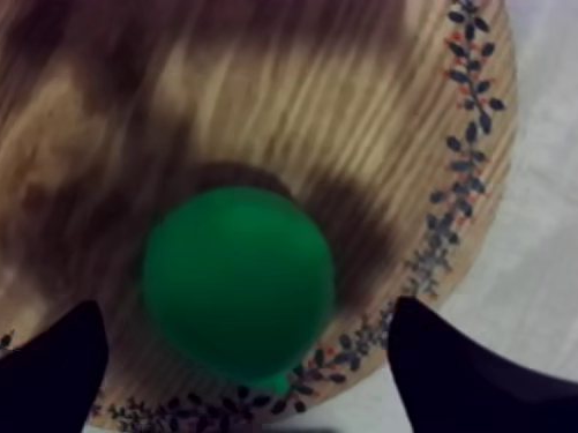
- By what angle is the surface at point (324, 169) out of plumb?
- 87°
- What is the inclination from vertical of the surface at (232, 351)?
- 74°
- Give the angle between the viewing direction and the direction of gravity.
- 17°
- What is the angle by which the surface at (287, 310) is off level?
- 14°
